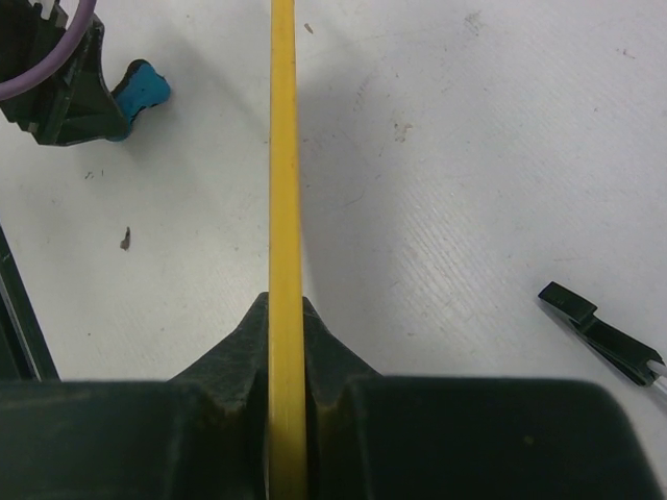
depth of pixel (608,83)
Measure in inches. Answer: 12.4 in
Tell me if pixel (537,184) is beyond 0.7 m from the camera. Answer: no
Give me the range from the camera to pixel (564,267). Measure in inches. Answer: 11.8 in
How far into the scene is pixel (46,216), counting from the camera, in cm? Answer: 40.3 cm
